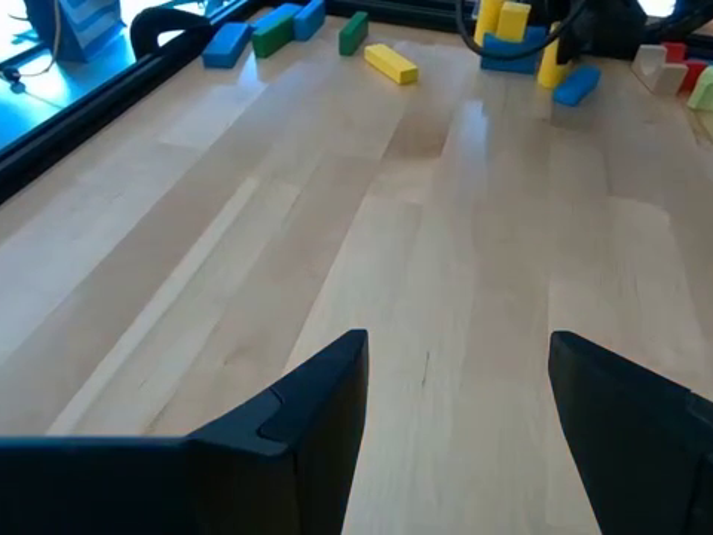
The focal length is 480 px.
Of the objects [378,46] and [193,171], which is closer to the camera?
[193,171]

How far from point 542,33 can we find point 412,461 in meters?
0.495

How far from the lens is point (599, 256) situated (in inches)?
12.43

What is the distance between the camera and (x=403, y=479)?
8.49 inches

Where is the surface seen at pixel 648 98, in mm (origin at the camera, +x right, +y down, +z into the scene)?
(310, -180, 482)

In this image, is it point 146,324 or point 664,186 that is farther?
point 664,186

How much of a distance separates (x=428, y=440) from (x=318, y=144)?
0.887ft

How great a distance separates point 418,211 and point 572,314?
130 millimetres

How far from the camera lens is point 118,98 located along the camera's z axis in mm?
443

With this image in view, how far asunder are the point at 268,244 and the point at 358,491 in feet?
0.562

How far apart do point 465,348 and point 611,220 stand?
171 mm

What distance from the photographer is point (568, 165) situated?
393 mm

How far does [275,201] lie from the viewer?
1.173 ft

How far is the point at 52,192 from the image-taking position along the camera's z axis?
365 mm

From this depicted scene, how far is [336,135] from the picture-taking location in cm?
42.2

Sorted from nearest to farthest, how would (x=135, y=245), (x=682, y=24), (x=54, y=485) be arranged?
(x=54, y=485) → (x=135, y=245) → (x=682, y=24)

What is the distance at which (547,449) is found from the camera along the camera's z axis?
0.223 meters

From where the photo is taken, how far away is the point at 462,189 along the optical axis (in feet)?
1.210

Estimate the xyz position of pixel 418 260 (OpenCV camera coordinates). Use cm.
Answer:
(4.1, -0.4, 31.3)

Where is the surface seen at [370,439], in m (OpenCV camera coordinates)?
(0.007, 0.082, 0.229)

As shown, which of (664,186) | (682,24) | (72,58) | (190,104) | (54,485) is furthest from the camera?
(72,58)

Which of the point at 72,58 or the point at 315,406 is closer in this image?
the point at 315,406

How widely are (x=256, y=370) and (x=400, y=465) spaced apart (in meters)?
0.090
